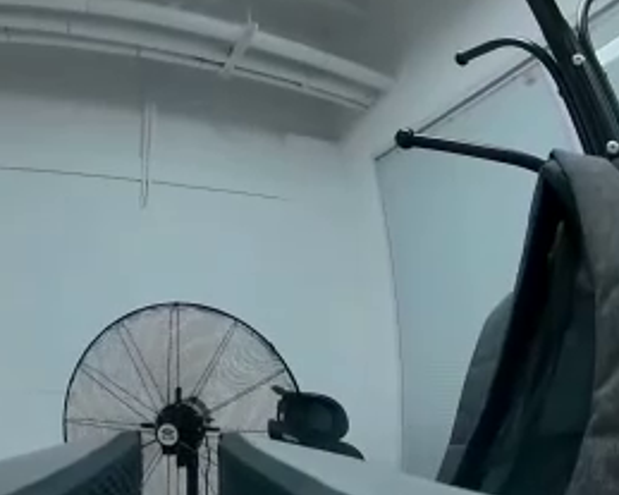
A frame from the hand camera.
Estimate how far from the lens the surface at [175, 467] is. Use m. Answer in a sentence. The distance from the camera to the surface at [175, 467] is 0.98 m.
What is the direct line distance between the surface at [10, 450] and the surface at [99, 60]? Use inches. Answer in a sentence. The surface at [10, 450] and the surface at [99, 60] sit about 81 in from each other.
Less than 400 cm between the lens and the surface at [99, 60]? yes
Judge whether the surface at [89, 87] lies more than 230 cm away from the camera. no
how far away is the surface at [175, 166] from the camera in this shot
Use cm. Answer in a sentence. The distance between the lens and the surface at [175, 166] is 180 cm.
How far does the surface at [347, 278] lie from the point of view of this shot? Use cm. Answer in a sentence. The camera sees the surface at [347, 278] at a depth of 220 cm.
